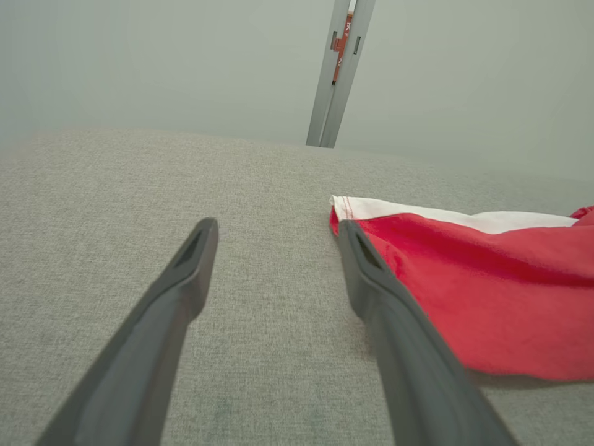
Find the distance between point (73, 100) and the camera. [mm] A rough figure will do. Just the number.
629
which of the orange tag located at (348, 24) and point (206, 357) does the camera see from farther away
orange tag located at (348, 24)
How much is the distance from the orange tag located at (348, 24) to point (526, 148) (mm)? A rough figure will do. Just the number.
601
From where this photo was taken, how far away is point (486, 132) (mm)? A rough figure will do. Just the number.
808
What distance is point (526, 148) from the camera at (mm)? A rough figure will do. Just the number.
854
i need the depth for point (4, 243)
[mm] A rough figure will do. Just the number.
204
